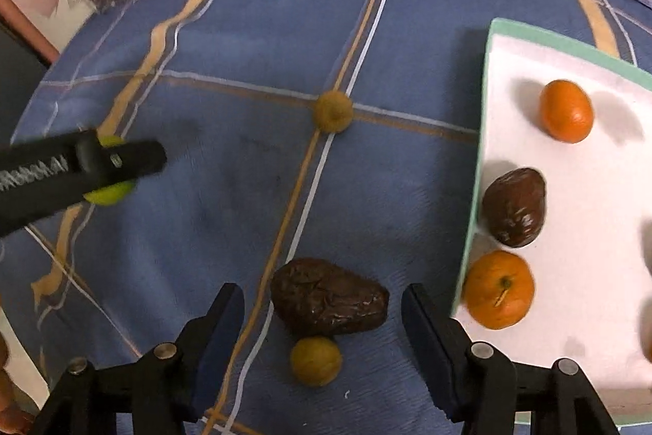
**Question:** Can you estimate how wide the wrinkled dark brown fruit at (x=317, y=296) actually is? Reply in plain English.
**Answer:** From the image, the width of the wrinkled dark brown fruit at (x=317, y=296) is estimated at 3.4cm.

**Question:** What's the z-distance of the green apple at (x=111, y=195) from the camera? Reply in plain English.
**Answer:** The green apple at (x=111, y=195) sits 13.7cm from the camera.

**Question:** What is the true length of the wrinkled dark brown fruit at (x=317, y=296), not its size in pixels? Reply in plain English.
**Answer:** The actual length of the wrinkled dark brown fruit at (x=317, y=296) is close to 5.5cm.

**Question:** If you stretched a string from the wrinkled dark brown fruit at (x=317, y=296) straight to the green apple at (x=111, y=195), how long would it be? Reply in plain English.
**Answer:** The Euclidean distance from the wrinkled dark brown fruit at (x=317, y=296) to the green apple at (x=111, y=195) measures 11.5cm.

